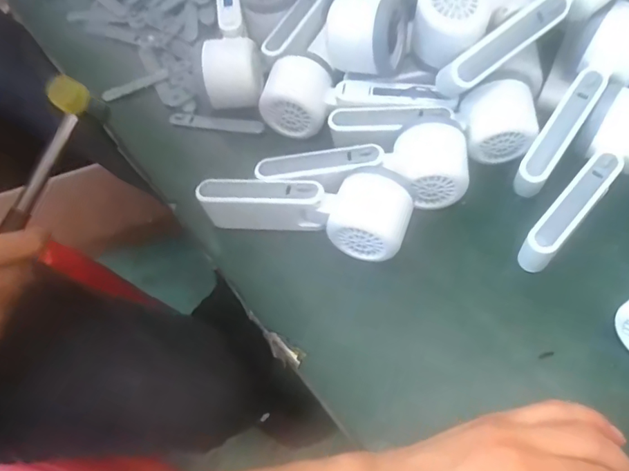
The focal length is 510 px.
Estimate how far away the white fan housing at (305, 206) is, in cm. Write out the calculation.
Edges: (197, 186), (405, 233)
True span ≈ 17.1 cm
Span in the image = sqrt((405 - 197)^2 + (233 - 186)^2) = 213 px
Depth = focal length * true span / span in the image = 510 * 17.1 / 213 = 40.9 cm
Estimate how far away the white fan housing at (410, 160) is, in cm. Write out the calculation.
Edges: (256, 165), (468, 165)
True span ≈ 17.3 cm
Span in the image = 468 - 256 = 212 px
Depth = focal length * true span / span in the image = 510 * 17.3 / 212 = 41.6 cm
